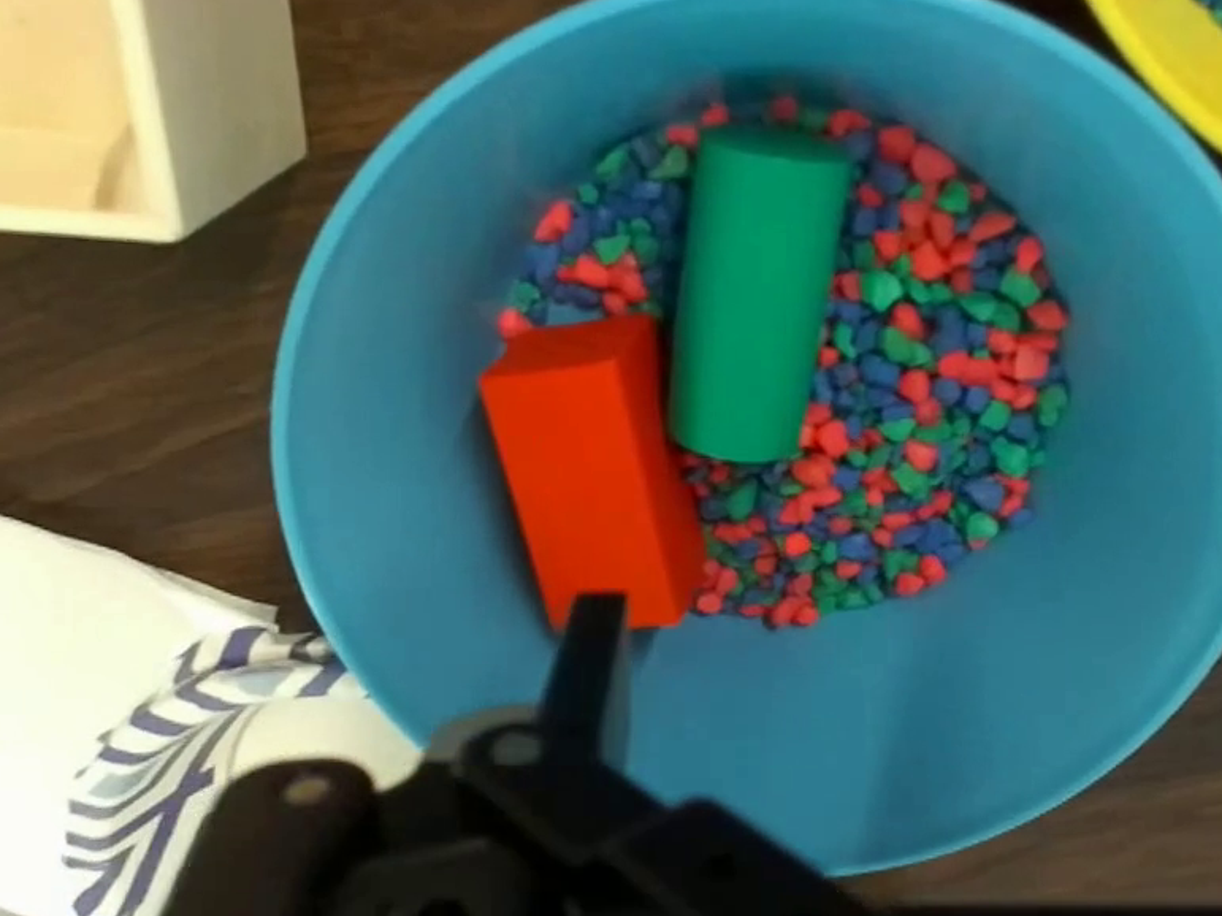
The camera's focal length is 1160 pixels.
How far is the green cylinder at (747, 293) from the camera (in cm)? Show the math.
Actual span ≈ 2.9 cm
Edges: (681, 279), (826, 310)
Apparent span = √((826 - 681)² + (310 - 279)²) = 148 px
Depth = focal length · actual span / apparent span = 1160 · 2.9 / 148 = 22.7 cm
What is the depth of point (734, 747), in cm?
26.0
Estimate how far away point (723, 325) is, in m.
0.221
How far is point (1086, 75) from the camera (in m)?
0.169
